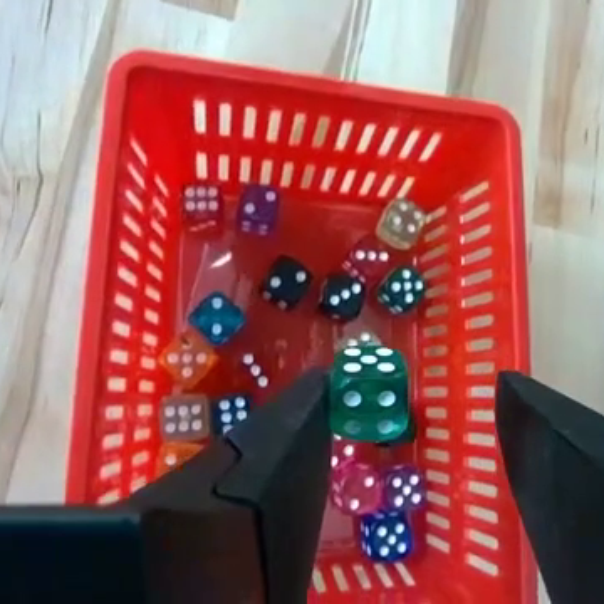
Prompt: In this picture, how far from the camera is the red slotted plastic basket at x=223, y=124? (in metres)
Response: 0.163 metres

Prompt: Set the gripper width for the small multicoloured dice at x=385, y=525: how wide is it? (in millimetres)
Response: 17 millimetres

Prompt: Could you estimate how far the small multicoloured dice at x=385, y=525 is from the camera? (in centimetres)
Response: 17.6 centimetres

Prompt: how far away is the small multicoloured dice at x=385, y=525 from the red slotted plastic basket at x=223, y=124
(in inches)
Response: 5.3 inches

